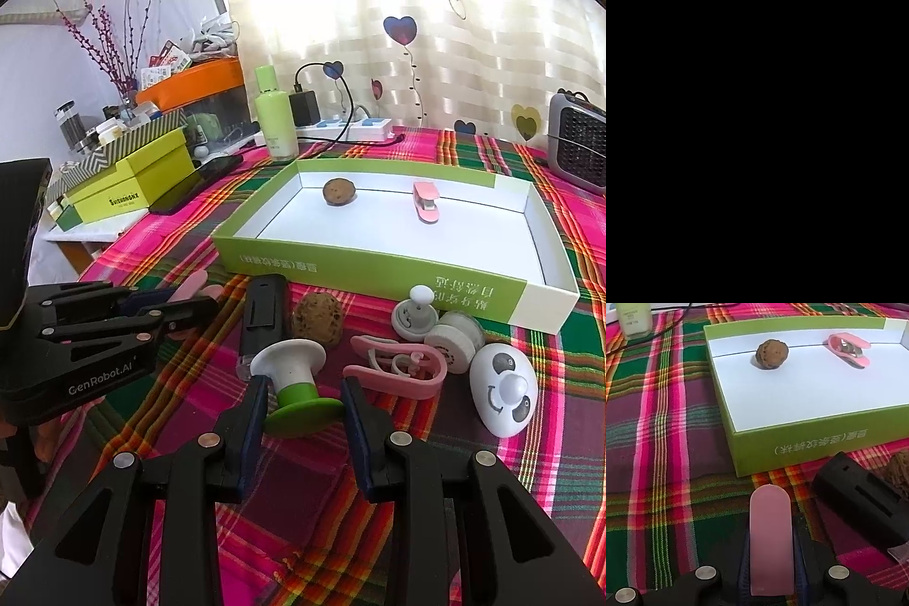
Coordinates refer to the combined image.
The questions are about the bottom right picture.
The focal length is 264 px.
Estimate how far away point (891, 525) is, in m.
0.12
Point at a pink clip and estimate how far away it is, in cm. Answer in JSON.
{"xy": [848, 350], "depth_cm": 23.8}
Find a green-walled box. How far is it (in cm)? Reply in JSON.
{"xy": [812, 442], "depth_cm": 14.7}
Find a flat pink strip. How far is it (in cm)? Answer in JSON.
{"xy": [771, 540], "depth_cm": 10.3}
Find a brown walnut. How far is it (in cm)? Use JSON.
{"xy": [771, 355], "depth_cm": 21.1}
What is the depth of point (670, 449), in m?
0.17
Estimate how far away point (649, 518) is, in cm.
13.4
